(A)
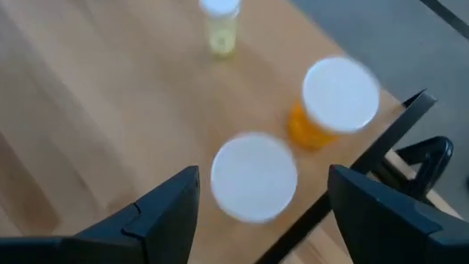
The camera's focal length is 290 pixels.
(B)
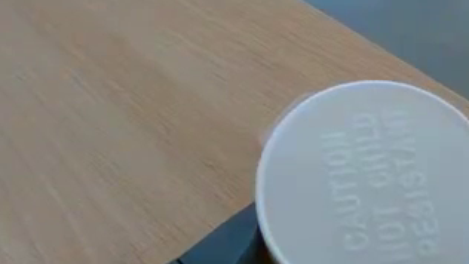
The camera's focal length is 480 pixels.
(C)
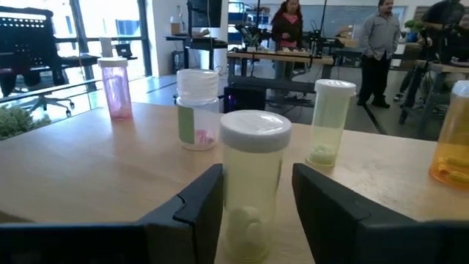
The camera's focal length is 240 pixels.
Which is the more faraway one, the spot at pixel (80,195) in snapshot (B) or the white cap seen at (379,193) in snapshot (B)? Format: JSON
{"estimate": "spot at pixel (80,195) in snapshot (B)"}
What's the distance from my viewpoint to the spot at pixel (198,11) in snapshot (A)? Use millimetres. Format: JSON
{"estimate_mm": 249}
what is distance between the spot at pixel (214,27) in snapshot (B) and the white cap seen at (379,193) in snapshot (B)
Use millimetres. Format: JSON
{"estimate_mm": 131}
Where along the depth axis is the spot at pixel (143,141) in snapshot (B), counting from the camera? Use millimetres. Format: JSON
{"estimate_mm": 174}
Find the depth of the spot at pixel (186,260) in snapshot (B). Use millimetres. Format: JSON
{"estimate_mm": 77}
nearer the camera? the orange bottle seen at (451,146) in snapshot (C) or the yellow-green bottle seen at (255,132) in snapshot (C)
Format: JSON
{"estimate": "yellow-green bottle"}
